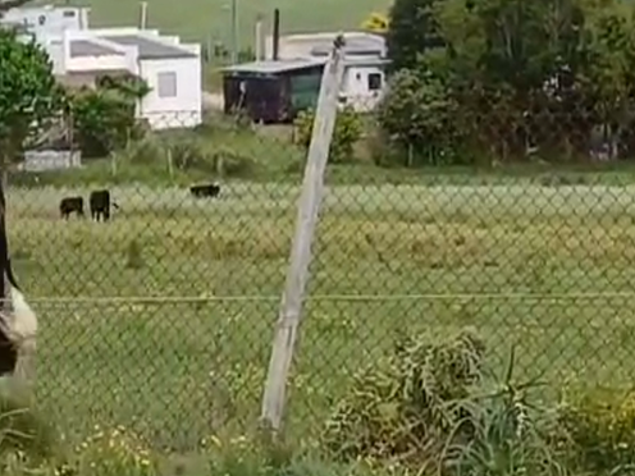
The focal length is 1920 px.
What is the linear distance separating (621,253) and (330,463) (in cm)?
1111

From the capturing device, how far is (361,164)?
16.9m

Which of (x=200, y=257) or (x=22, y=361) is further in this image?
(x=200, y=257)

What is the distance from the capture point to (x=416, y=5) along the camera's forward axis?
69.7 meters

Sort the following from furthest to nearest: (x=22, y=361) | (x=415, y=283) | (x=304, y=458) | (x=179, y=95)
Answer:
1. (x=179, y=95)
2. (x=415, y=283)
3. (x=22, y=361)
4. (x=304, y=458)

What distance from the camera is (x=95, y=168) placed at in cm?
2363

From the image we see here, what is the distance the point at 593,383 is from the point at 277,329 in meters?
2.84

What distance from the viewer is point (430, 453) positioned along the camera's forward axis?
284 inches

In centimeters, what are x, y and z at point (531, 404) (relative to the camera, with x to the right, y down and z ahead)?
(80, 62, 720)

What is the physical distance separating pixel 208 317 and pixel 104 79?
48107 mm

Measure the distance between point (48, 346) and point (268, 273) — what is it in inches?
265

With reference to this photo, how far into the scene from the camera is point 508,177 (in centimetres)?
858

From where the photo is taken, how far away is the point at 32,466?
7207mm

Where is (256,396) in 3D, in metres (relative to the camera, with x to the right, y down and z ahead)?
(-0.29, 0.76, 9.23)

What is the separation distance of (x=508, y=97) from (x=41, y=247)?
39.5ft

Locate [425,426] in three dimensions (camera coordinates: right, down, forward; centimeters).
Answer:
(41, 72, 731)

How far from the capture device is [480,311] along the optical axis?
14366mm

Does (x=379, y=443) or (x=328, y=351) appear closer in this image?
(x=379, y=443)

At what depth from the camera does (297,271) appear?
7387 millimetres

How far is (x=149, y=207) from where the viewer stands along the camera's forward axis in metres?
19.4

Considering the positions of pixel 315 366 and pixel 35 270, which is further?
pixel 35 270

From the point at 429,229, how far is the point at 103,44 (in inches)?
2370

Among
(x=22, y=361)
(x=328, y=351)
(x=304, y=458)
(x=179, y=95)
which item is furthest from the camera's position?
(x=179, y=95)
